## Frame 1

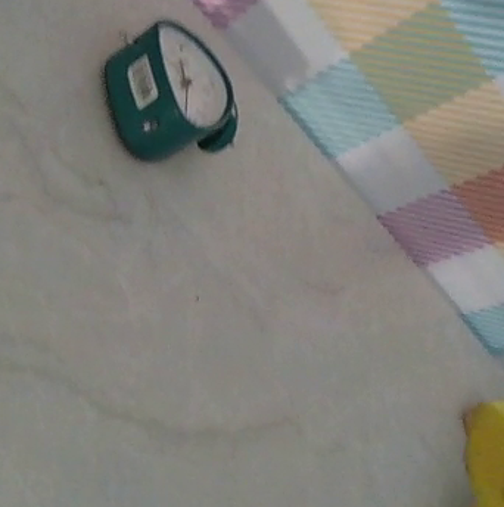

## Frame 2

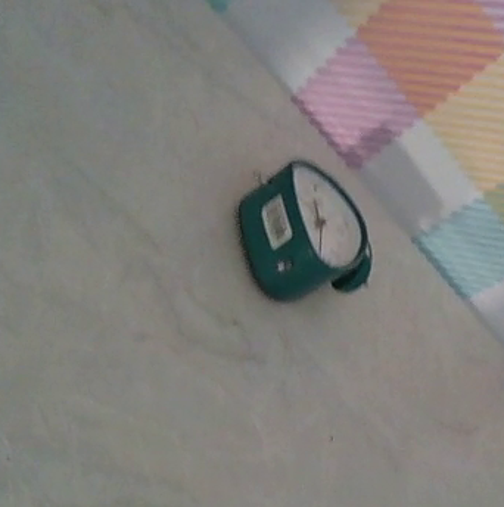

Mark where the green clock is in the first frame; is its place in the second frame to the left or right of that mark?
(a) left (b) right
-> (b) right
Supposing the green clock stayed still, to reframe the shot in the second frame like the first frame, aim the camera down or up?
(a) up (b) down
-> (b) down
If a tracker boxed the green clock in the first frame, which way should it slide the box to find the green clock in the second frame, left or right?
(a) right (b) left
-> (a) right
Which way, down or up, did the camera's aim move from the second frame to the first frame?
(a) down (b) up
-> (a) down
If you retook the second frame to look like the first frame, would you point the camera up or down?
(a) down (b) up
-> (a) down
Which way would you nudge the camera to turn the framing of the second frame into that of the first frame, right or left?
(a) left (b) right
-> (b) right
